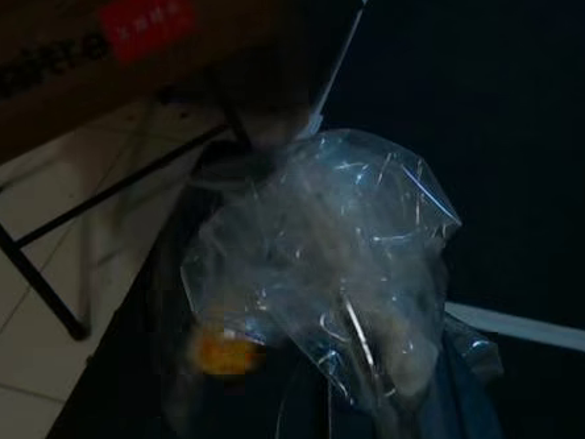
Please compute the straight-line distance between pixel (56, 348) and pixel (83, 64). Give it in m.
0.53 m.
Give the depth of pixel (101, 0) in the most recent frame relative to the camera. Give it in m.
0.51 m.
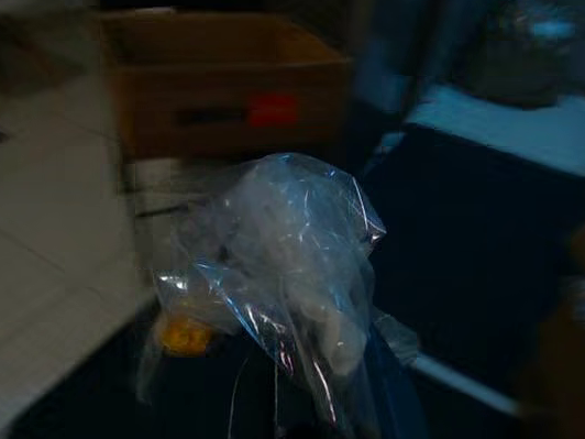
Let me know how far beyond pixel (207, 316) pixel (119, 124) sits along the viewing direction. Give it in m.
0.73 m.
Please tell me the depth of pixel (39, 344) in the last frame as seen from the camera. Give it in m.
0.95 m.
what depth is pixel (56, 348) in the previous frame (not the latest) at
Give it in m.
0.89 m.
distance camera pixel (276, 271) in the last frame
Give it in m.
0.08 m.
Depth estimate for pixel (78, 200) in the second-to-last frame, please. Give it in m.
1.09 m.
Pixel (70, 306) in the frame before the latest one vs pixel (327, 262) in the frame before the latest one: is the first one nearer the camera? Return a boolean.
False
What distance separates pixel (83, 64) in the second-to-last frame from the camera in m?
0.54 m.
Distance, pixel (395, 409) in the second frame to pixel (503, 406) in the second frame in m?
1.05 m.
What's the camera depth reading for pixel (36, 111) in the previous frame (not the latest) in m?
0.54 m.
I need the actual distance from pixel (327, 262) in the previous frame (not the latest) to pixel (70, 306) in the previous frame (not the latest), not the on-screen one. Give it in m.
0.94 m.
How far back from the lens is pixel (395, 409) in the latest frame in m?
0.07 m.
